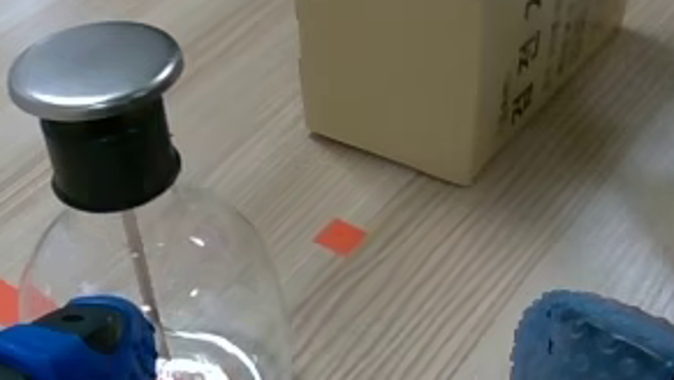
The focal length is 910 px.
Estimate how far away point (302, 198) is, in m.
0.442
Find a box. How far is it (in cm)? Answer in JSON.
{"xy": [452, 3], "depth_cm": 37.7}
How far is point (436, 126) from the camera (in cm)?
42.1
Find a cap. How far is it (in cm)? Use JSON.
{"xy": [93, 82], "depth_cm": 24.5}
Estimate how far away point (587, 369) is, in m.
0.118
